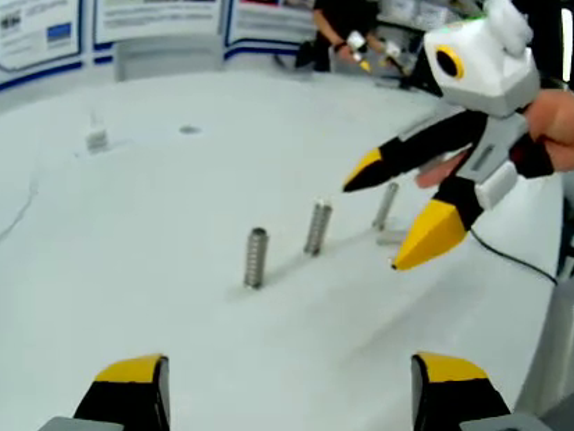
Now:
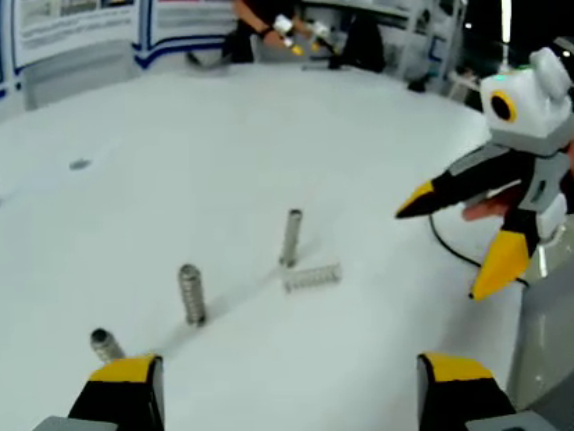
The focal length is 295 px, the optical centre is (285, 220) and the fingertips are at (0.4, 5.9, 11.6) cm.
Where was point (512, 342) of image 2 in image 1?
[535, 344]
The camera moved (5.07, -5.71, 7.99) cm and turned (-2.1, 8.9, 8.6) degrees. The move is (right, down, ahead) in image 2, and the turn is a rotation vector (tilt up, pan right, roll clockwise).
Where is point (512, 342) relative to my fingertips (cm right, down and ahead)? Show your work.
Same point in image 1: (535, 344)
Lens distortion: too large to triangulate
Estimated depth ≈ 20.9 cm
Right of the camera ≈ 22.4 cm
Down from the camera ≈ 12.1 cm
From the fingertips = (right, down, depth) − fingertips = (22.4, 12.1, 20.9) − (0.4, 5.9, 11.6) = (22.0, 6.2, 9.3) cm
Would the fingertips close on that exact spot? no
